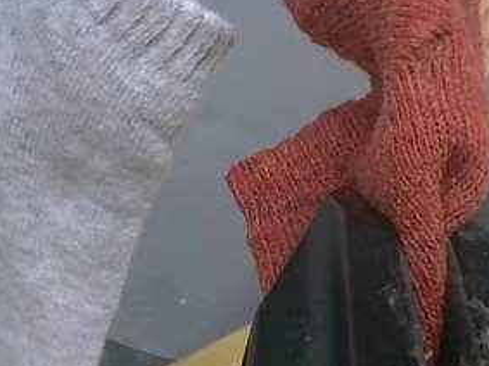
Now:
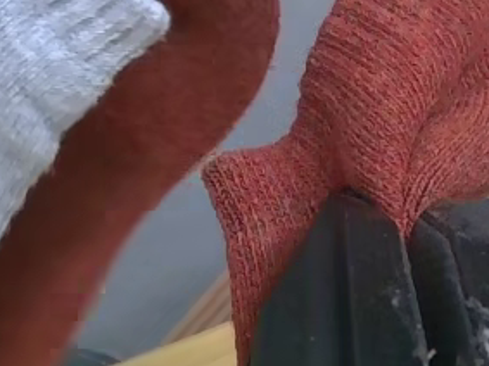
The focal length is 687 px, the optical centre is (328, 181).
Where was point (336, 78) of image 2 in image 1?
moved
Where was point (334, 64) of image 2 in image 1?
moved
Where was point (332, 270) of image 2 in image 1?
on the gripper
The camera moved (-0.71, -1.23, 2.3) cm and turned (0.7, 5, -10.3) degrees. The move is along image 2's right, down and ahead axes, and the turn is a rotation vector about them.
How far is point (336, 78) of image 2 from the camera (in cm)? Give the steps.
Match in image 1: it moved, so can't triangulate
Depth ≈ 9.6 cm
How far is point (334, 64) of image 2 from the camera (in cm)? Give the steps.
Match in image 1: it moved, so can't triangulate
Depth ≈ 9.7 cm
